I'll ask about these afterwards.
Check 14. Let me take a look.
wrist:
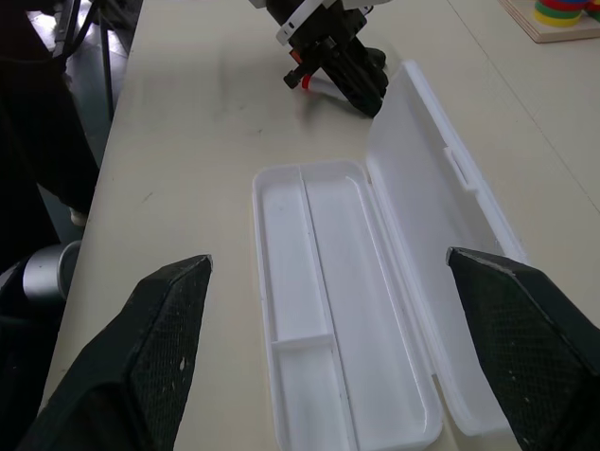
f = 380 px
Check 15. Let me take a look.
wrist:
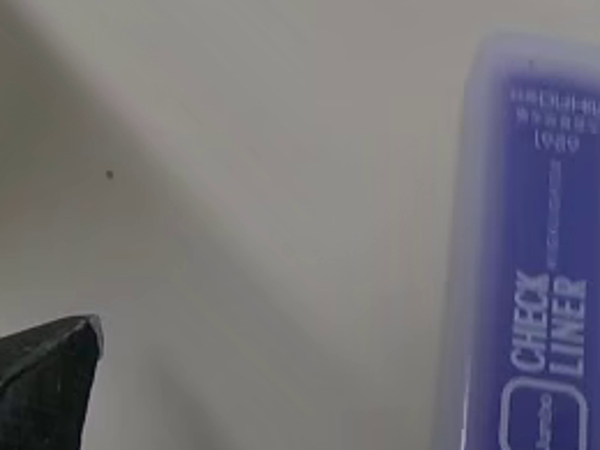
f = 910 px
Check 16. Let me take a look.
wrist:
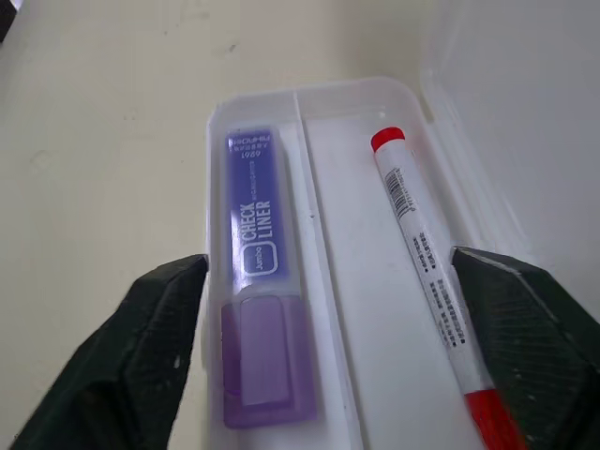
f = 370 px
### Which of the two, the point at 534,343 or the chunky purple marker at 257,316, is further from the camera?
The chunky purple marker at 257,316

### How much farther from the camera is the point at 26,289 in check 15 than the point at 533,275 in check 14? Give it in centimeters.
6.5 cm

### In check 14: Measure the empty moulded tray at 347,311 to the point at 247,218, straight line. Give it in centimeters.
10.5 cm

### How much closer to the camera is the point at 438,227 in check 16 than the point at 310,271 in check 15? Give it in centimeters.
2.3 cm

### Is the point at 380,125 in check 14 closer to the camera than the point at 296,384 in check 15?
Nope

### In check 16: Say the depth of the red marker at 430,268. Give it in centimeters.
12.0 cm

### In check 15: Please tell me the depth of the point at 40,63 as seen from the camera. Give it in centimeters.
15.8 cm

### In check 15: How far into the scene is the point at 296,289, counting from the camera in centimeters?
14.6 cm

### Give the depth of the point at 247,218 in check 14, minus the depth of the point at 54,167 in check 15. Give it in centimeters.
13.8 cm

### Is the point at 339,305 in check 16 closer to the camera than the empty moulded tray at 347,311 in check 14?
Yep

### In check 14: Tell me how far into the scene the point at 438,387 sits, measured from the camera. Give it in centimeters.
21.4 cm

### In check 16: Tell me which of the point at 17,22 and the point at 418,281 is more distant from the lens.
The point at 17,22

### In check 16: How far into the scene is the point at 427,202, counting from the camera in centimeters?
13.1 cm

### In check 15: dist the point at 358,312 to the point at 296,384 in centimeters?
1.6 cm

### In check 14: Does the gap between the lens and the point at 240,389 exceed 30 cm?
Nope

